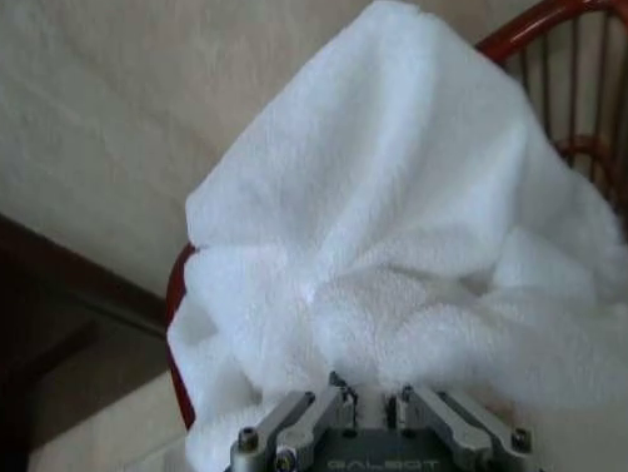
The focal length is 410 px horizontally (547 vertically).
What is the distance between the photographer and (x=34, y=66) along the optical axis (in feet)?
0.965

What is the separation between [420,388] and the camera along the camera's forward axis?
0.497 ft

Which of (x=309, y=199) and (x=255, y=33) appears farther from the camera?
(x=255, y=33)

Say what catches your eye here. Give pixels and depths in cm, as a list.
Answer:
- towel (420, 268): 19.1 cm

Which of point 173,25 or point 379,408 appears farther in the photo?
point 173,25

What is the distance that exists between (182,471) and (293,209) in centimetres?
75.6

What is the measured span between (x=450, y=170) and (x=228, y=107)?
194 mm

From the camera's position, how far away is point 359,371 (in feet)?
0.569

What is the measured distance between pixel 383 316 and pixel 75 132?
28.4cm

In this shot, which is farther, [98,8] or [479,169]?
[98,8]

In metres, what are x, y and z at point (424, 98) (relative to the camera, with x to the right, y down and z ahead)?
(0.055, -0.051, 0.195)

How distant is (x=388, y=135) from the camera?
0.201m

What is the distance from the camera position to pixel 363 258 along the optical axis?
0.196 m

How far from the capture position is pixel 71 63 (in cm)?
29.4

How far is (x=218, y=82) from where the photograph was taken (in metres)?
0.311

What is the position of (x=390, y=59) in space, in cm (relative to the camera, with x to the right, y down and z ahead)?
(4.0, -6.8, 20.6)

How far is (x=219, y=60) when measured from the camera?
0.300 meters

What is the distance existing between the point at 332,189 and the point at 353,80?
4.4 centimetres
